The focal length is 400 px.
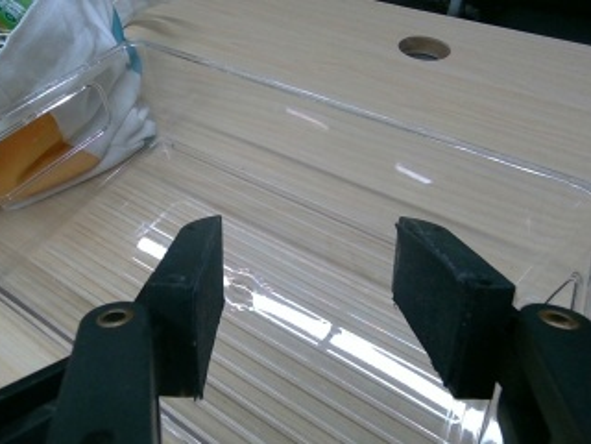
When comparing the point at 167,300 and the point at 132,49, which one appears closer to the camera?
the point at 167,300

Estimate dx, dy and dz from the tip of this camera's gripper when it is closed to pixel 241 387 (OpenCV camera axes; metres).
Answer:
(-0.028, 0.070, 0.072)

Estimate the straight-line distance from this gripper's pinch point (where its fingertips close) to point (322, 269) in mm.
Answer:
117

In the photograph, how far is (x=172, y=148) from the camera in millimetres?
291

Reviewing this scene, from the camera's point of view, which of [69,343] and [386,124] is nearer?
[69,343]

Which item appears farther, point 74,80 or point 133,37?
point 133,37

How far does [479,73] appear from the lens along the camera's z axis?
0.367 meters

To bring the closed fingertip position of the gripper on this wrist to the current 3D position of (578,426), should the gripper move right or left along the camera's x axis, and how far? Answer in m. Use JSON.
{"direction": "right", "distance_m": 0.031}

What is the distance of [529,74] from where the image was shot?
36.6 centimetres

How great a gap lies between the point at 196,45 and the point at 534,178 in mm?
319

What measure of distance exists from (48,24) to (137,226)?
0.390 feet

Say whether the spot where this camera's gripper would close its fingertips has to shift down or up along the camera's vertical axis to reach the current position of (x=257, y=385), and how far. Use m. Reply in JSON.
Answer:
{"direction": "down", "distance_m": 0.069}

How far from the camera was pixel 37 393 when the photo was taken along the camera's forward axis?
0.205 feet

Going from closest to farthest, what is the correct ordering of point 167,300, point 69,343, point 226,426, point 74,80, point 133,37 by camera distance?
point 167,300
point 226,426
point 69,343
point 74,80
point 133,37

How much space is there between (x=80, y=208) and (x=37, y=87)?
0.079 meters

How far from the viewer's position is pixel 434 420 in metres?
0.178

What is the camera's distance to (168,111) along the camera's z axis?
12.60 inches

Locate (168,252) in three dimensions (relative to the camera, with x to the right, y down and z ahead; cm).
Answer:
(-2.6, 0.6, 8.2)

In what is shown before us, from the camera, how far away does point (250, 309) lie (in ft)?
0.690

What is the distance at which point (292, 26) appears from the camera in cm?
42.0

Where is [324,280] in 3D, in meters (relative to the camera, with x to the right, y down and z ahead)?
(0.015, 0.032, 0.223)

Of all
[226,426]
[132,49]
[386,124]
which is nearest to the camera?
[226,426]

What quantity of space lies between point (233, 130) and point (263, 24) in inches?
7.17

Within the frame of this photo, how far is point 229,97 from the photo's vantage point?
336 mm

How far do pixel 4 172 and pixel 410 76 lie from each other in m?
0.320

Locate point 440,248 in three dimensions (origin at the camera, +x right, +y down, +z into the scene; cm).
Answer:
(3.0, 0.6, 8.5)

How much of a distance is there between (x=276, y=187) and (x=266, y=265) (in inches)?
2.44
